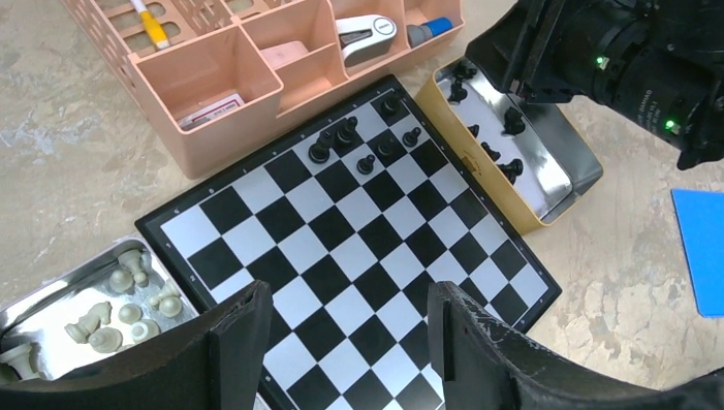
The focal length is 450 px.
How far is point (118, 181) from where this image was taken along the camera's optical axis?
36.6cm

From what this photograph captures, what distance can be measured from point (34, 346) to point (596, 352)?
0.49 metres

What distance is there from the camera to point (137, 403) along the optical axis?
2.51 inches

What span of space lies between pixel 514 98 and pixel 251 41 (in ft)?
1.02

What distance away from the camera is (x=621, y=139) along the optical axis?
0.55 metres

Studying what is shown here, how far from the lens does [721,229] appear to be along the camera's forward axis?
0.55 metres

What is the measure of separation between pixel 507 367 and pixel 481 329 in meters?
0.02

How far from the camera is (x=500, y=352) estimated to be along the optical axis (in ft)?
0.28

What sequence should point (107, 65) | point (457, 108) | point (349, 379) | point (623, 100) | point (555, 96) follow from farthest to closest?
point (457, 108), point (107, 65), point (349, 379), point (555, 96), point (623, 100)

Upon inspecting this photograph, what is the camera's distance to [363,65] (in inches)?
17.13

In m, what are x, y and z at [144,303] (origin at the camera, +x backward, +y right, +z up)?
(-0.336, -0.163, -0.074)

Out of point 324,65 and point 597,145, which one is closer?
point 324,65

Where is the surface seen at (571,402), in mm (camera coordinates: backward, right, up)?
(-47, 23, -22)

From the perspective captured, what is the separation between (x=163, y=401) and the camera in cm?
7.1

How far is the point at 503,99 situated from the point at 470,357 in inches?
18.27

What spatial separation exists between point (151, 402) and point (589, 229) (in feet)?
1.70

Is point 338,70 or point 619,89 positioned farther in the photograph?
point 338,70

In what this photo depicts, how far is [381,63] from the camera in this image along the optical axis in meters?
0.43

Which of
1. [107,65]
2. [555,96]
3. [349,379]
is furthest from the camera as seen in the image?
[107,65]

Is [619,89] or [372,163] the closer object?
[619,89]

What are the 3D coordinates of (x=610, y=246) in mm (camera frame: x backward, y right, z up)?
(-496, 286, -47)

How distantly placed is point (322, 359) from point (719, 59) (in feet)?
1.04

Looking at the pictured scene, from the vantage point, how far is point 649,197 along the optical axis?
0.54 m
